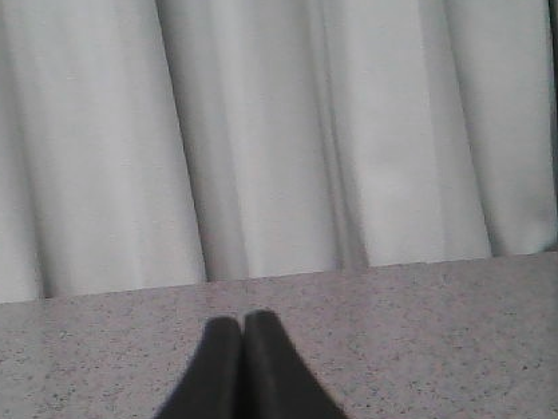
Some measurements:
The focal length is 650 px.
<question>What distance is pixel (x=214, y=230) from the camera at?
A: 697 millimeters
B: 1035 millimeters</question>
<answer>A</answer>
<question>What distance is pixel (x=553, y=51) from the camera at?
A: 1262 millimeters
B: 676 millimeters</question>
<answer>B</answer>
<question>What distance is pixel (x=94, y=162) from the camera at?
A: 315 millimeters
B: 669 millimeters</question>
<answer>B</answer>
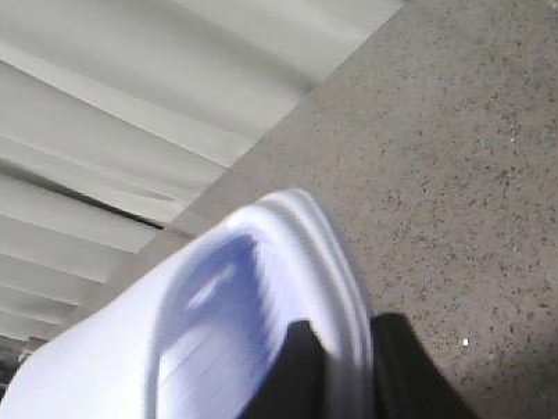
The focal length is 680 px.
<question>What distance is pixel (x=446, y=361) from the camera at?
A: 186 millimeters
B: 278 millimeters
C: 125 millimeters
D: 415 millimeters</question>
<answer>D</answer>
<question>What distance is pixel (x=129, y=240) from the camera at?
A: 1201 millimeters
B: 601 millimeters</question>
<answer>A</answer>
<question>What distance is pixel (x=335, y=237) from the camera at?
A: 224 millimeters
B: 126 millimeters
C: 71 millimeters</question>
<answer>B</answer>
